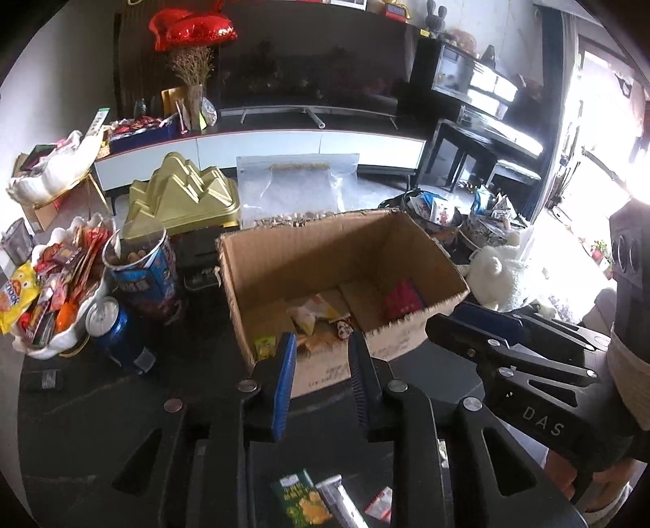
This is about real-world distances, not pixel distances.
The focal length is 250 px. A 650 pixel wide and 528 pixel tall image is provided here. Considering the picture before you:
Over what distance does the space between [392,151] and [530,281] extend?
1.198 meters

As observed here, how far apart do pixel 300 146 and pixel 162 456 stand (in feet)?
4.404

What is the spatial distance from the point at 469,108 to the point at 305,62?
964mm

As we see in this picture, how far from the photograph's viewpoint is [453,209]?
1.593ft

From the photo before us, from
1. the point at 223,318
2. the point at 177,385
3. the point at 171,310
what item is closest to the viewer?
the point at 177,385

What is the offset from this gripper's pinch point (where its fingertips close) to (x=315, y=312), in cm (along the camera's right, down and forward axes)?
(-0.9, 1.5, 21.5)

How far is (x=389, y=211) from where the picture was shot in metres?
0.312

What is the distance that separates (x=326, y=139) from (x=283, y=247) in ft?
3.668

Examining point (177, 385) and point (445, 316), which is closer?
point (445, 316)

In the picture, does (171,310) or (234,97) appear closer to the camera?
(171,310)

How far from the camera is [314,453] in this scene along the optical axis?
0.242m

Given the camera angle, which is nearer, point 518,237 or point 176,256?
point 176,256

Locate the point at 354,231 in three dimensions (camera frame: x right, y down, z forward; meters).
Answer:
(0.041, -0.057, 0.315)

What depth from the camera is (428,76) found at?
1.086 meters

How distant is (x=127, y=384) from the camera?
0.250m

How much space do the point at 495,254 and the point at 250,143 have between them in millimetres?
1161

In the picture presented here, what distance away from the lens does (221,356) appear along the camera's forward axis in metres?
0.309

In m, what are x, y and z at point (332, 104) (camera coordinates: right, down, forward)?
(0.064, -1.057, 1.280)

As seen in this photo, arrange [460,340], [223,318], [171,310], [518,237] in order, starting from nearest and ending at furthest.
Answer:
1. [460,340]
2. [171,310]
3. [223,318]
4. [518,237]

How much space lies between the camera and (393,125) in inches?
54.82

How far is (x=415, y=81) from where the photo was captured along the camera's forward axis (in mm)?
1201

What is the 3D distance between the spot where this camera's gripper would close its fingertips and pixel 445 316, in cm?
7.5

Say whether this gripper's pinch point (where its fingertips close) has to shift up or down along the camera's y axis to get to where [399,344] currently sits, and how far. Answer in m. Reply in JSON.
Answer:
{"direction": "down", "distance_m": 0.041}

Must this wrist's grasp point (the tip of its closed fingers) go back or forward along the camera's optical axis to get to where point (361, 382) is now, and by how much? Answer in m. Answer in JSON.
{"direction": "back", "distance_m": 0.045}

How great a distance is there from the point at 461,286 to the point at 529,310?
38.2 cm

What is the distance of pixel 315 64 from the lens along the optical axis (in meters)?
1.043

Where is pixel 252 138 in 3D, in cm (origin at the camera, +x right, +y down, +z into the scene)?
(-34.7, -68.2, 106.7)
